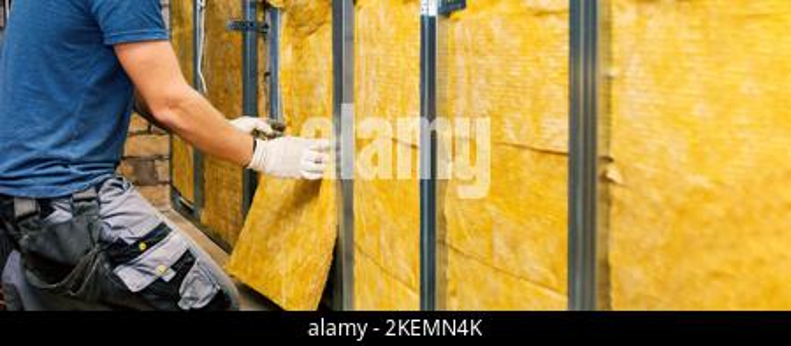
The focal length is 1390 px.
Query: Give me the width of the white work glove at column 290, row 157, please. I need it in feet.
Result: The white work glove at column 290, row 157: about 0.3 feet.
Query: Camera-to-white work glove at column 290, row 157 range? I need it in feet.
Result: I'd estimate 10.8 feet.
